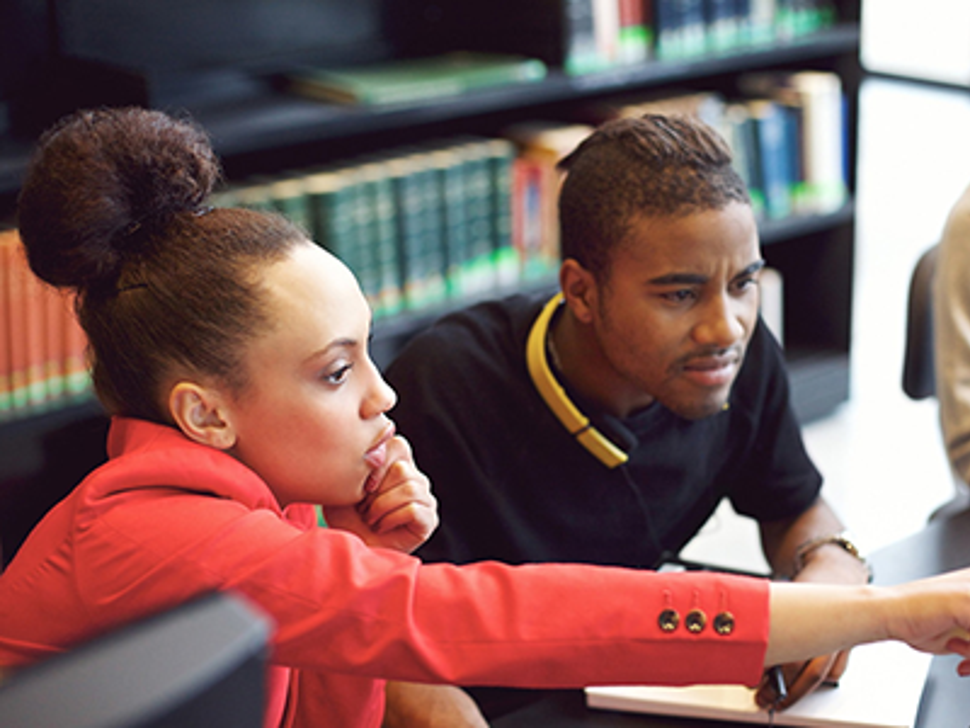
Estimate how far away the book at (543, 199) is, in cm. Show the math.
Opposite edges: (549, 123), (539, 279)
Physical size ≈ 36.1 cm
Apparent size = √((549 - 539)² + (279 - 123)²) = 156 px
Focal length ≈ 1230 px
Distance = focal length × physical size / apparent size = 1230 × 36.1 / 156 = 284.6 cm
